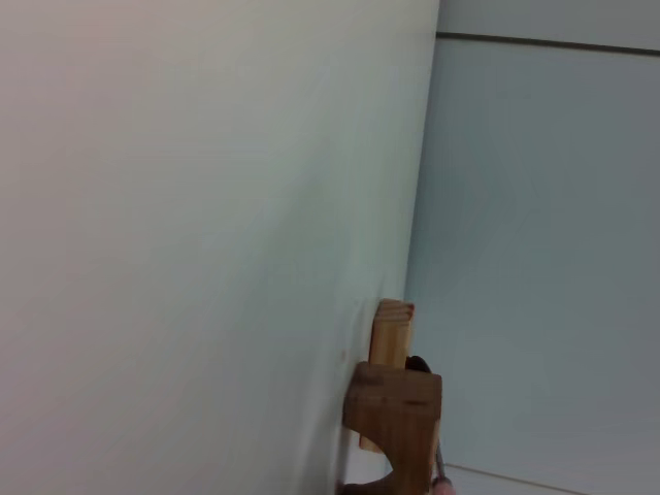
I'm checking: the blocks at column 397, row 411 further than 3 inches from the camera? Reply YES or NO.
YES
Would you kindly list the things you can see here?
Two wooden pieces, a thin dark-ended object, pale surfaces
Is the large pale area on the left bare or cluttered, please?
Bare
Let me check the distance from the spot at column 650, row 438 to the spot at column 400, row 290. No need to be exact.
11 inches
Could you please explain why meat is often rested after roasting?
Resting lets the juices settle back through the meat so that less is lost when it is cut.
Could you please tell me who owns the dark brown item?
The photo can't show that.
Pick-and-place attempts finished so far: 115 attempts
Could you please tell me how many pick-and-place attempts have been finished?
So far, 115 attempts have been finished.
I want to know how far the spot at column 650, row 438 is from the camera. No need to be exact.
21 inches
